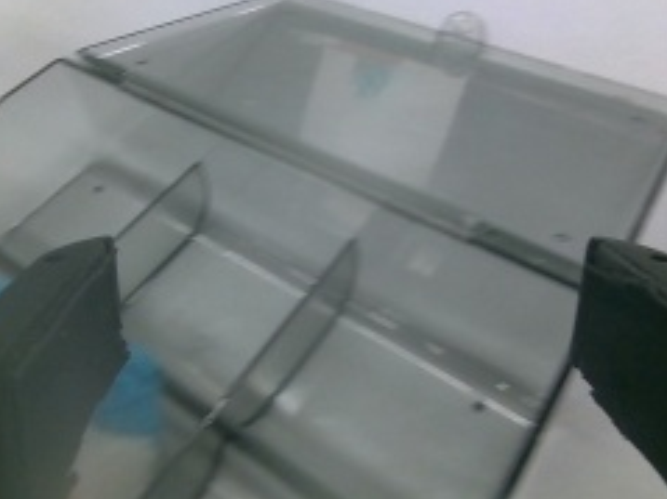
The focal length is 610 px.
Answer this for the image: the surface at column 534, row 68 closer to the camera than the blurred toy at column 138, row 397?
no
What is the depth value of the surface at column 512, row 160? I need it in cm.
It's about 21.6 cm away.
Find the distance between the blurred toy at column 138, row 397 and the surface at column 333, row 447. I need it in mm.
That's roughly 53 mm.
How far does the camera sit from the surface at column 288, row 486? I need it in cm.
About 15.0 cm from the camera.
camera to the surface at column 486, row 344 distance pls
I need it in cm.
About 17.2 cm.
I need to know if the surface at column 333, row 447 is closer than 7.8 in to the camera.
yes
